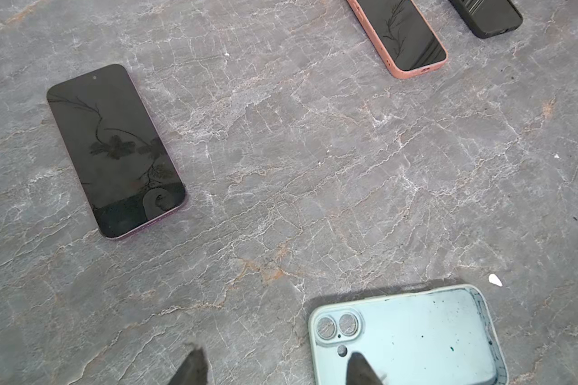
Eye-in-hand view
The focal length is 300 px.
### The phone near [124, 167] length?
0.146m.

### I need the actual distance from the phone near [124, 167] to the light blue case near [425, 338], not the on-screen one.
0.276m.

